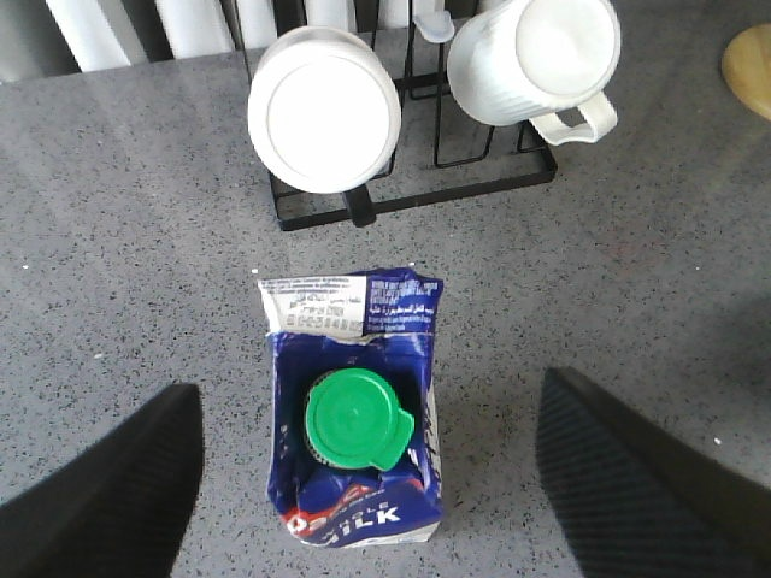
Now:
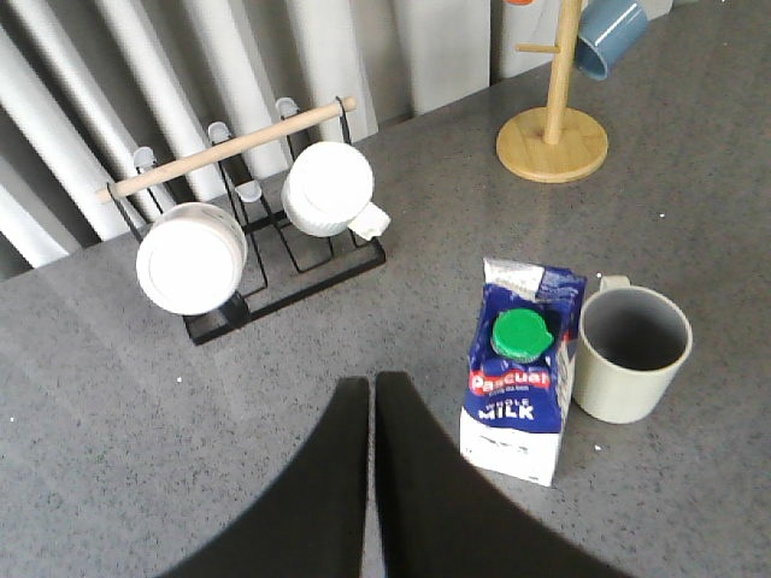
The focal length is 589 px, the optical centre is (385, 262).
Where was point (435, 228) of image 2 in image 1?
[625, 151]
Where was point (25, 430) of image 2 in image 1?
[41, 287]
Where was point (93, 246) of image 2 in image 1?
[163, 61]
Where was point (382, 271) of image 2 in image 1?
[545, 192]
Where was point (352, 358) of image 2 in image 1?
[492, 302]
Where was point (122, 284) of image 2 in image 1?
[193, 123]
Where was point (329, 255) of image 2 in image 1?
[480, 153]
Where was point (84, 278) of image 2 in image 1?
[145, 102]
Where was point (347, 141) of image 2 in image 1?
out of view
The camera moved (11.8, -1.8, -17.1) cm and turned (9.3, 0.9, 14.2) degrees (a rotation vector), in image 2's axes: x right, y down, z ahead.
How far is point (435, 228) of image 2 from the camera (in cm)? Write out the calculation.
Match in image 1: (625, 151)
Lens distortion: small
Corrected for the turn = (625, 151) rotated by (-9.3, -0.9, -14.2) degrees = (587, 195)
Shift in x = 587 − 435 = 152 px
Pixels from centre = 587 − 385 = 202 px
Depth = (focal length × move right − pixels from centre × move ahead) ÷ shift = (589 × 11.8 − 202 × (-17.1)) ÷ 152 = (6950.2 − (-3454.2)) ÷ 152 = 10404.4 ÷ 152 = 68.5 cm
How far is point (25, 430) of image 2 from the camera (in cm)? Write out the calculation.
Match in image 1: (41, 287)
Lens distortion: small
Corrected for the turn = (41, 287) rotated by (-9.3, -0.9, -14.2) degrees = (47, 473)
Shift in y = 473 − 430 = 43 px
Pixels from centre = 473 − 262 = 211 px
Depth = (focal length × move down − pixels from centre × move ahead) ÷ shift = (589 × (-1.8) − 211 × (-17.1)) ÷ 43 = (-1060.2 − (-3608.1)) ÷ 43 = 2547.9 ÷ 43 = 59.3 cm
